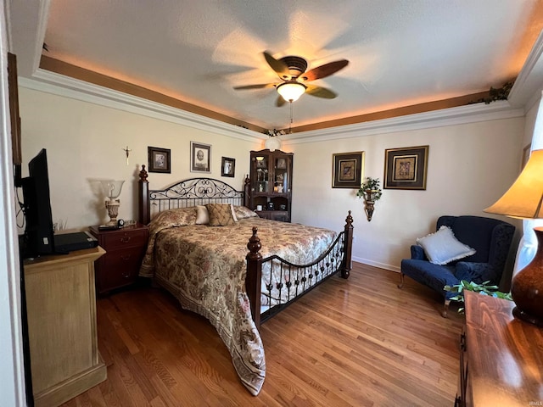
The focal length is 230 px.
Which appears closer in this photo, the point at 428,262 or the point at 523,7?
the point at 523,7

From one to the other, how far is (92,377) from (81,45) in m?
2.93

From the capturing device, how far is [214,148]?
13.9 feet

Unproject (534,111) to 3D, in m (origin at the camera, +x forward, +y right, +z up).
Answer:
(2.42, 2.79, 0.97)

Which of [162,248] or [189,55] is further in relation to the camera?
[162,248]

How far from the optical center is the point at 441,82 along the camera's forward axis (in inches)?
112

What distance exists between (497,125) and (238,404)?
13.7 feet

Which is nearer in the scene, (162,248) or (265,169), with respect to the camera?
(162,248)

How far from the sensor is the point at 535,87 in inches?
88.0

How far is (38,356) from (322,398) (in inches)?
70.0

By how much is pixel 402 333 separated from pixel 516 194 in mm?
1796

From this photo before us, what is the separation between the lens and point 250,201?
4805mm

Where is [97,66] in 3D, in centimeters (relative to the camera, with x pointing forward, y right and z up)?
(271, -206, 162)

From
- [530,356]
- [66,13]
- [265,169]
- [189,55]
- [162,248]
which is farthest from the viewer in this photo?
[265,169]

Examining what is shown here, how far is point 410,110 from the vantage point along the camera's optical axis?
3.66 metres

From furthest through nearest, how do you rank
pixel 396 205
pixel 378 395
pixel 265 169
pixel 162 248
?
pixel 265 169 > pixel 396 205 > pixel 162 248 > pixel 378 395

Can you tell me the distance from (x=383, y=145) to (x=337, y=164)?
2.82ft

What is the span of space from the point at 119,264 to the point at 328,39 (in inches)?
130

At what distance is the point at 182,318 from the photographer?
237cm

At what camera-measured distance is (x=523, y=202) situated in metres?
0.95

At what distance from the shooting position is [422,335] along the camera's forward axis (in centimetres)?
219

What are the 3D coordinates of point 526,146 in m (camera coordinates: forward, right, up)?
(2.60, 2.90, 0.65)

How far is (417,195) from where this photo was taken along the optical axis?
3.61 m
